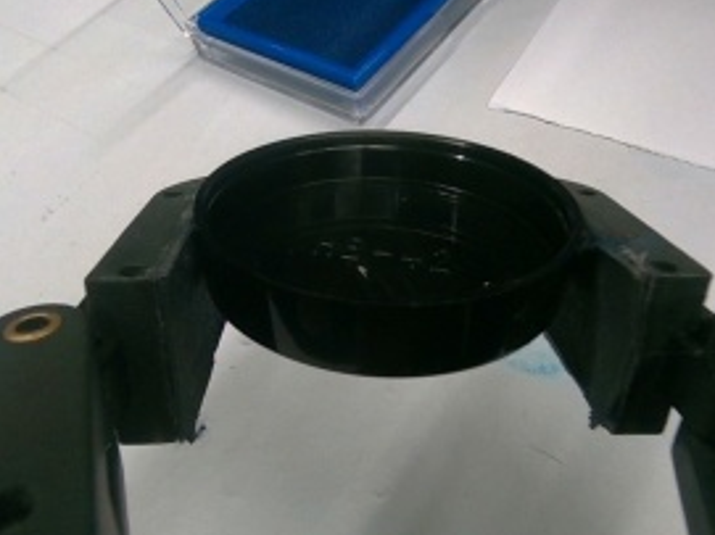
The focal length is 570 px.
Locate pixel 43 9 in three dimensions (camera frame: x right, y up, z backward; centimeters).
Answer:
(-15.6, 12.9, -27.8)

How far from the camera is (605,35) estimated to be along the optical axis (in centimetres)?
21.0

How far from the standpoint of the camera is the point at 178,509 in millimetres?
139

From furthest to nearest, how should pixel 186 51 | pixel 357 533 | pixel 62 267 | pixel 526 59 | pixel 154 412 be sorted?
pixel 186 51 → pixel 526 59 → pixel 62 267 → pixel 357 533 → pixel 154 412

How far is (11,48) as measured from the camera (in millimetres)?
262

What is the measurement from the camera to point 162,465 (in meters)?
0.146

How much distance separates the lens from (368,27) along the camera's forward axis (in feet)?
0.686

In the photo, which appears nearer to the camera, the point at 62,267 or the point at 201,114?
the point at 62,267

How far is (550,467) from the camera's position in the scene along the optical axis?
13.4 centimetres

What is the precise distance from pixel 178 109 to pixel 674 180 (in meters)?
0.175

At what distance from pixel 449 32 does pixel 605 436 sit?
158 mm

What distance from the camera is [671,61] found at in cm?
19.8

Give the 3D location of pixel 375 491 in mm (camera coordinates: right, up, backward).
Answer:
(4, -53, -136)

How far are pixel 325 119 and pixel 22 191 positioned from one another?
0.116 meters

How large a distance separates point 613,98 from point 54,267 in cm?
19.4

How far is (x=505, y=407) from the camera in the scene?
0.143m

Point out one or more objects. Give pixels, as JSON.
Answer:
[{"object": "black round lid", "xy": [386, 264]}]

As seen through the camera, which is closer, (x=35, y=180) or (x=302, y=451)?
(x=302, y=451)
